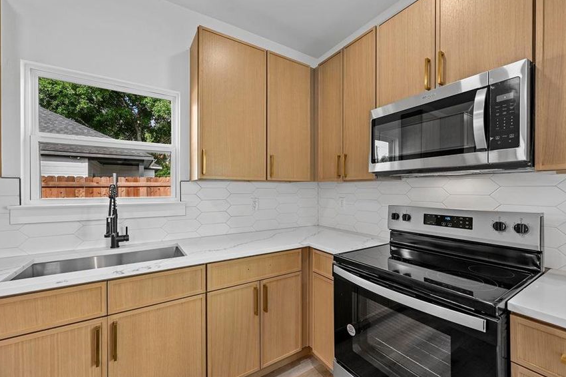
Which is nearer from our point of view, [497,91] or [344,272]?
[497,91]

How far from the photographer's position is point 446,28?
1361 millimetres

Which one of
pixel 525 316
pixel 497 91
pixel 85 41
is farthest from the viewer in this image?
pixel 85 41

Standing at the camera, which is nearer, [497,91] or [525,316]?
[525,316]

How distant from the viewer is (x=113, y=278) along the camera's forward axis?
1.24 metres

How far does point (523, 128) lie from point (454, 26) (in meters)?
0.66

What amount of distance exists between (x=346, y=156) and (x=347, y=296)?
0.99 meters

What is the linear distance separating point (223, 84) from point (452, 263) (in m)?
1.80

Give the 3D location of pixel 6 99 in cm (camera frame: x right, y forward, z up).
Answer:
(-159, 149, 51)

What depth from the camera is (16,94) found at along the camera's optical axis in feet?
5.00

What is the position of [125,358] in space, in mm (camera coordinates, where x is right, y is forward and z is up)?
(-789, 1276, -849)

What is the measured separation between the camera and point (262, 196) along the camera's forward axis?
93.5 inches

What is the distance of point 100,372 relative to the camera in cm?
122

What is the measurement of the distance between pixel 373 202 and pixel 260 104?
3.92 feet

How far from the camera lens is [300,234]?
7.42 feet

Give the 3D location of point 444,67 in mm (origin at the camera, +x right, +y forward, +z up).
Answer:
(846, 1366, 633)

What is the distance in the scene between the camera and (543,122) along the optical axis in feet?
3.41

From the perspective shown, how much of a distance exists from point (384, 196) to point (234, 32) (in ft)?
6.14

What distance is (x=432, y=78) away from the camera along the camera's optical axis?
1.41m

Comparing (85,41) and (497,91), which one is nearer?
(497,91)

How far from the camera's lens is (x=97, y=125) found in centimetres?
180

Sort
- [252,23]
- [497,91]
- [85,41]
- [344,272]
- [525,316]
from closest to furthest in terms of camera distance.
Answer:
1. [525,316]
2. [497,91]
3. [344,272]
4. [85,41]
5. [252,23]

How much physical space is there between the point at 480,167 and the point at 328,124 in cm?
119
